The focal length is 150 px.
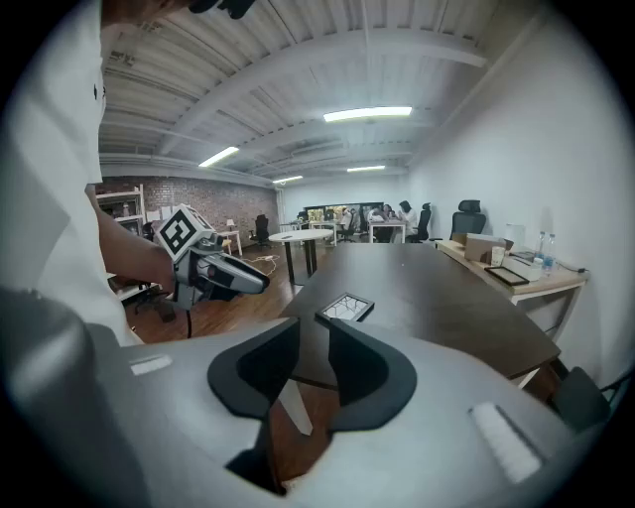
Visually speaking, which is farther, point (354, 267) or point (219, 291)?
point (354, 267)

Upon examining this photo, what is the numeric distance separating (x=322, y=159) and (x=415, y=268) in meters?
4.183

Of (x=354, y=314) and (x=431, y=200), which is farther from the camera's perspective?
(x=431, y=200)

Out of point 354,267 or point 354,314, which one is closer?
point 354,314

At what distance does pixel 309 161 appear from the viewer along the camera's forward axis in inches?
148.26

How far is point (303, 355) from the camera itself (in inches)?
10.69

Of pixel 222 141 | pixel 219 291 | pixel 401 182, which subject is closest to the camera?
pixel 219 291

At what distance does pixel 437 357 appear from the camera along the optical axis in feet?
0.155

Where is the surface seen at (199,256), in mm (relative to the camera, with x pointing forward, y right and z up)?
(197, -182, -9)

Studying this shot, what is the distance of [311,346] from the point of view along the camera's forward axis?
0.294 meters

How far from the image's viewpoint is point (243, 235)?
4337 mm

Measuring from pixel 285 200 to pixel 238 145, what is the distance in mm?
2457

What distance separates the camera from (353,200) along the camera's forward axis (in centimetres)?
465.4

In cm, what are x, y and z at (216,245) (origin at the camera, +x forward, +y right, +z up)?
(24.3, -18.4, 0.9)

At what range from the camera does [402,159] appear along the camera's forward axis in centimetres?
391.5

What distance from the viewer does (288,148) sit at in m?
3.214

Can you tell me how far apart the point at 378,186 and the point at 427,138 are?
221.6 cm

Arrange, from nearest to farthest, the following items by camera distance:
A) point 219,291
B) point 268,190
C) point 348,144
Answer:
point 219,291 → point 348,144 → point 268,190

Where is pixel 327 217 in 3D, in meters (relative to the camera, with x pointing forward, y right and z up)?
(4.459, 0.296, 0.984)

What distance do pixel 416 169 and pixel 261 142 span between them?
3.791 meters

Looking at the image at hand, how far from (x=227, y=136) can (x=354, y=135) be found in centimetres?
266.6

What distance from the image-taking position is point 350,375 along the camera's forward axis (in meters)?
0.072

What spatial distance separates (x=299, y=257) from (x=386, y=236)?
2.010 metres
